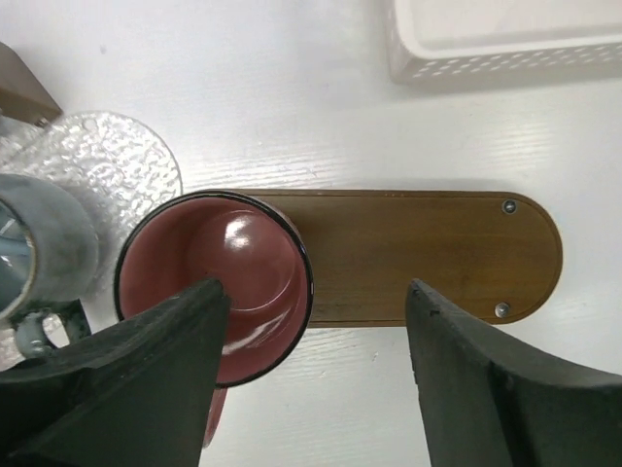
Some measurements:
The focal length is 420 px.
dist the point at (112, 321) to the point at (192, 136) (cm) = 15
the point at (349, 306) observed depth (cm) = 31
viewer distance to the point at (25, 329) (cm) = 25
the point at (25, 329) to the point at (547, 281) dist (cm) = 35
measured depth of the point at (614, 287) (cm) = 34
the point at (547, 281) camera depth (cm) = 31
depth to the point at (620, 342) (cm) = 35
